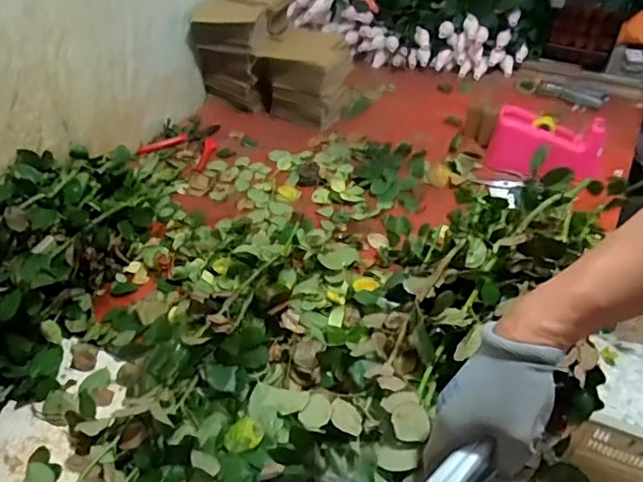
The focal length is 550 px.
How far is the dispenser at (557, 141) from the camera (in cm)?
106.5
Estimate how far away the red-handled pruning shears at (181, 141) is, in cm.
117.0
